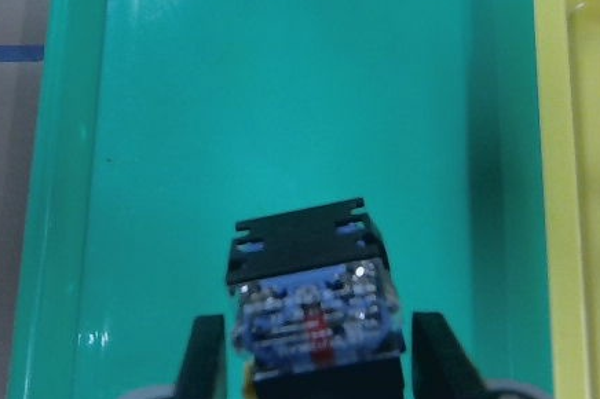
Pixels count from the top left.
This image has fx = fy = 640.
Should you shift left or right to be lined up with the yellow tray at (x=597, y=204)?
right

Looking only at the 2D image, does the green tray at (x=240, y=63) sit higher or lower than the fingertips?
higher

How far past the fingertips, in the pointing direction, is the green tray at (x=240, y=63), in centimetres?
19.2 cm

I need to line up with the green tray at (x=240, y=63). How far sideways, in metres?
left by 0.028 m

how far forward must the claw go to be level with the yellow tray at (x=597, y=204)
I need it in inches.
5.9 in

